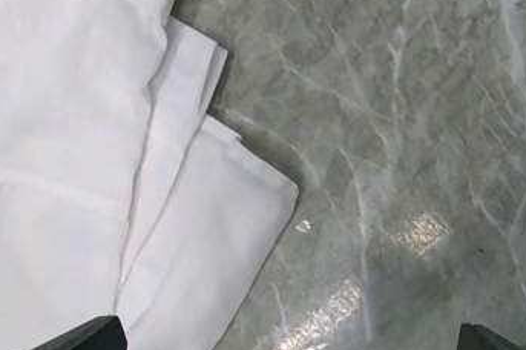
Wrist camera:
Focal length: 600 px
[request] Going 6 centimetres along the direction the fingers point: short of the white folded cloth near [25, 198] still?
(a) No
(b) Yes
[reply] (b) Yes
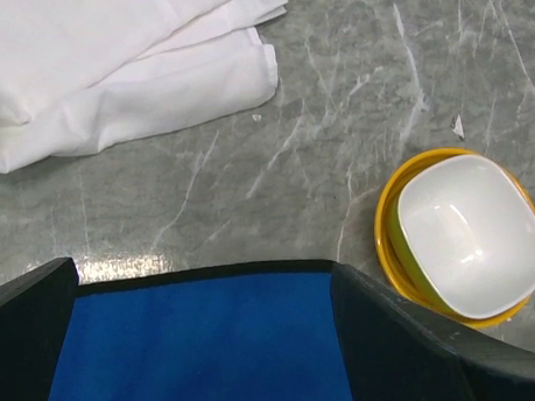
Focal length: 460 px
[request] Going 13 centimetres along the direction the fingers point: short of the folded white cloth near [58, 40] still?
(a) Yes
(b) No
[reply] (a) Yes
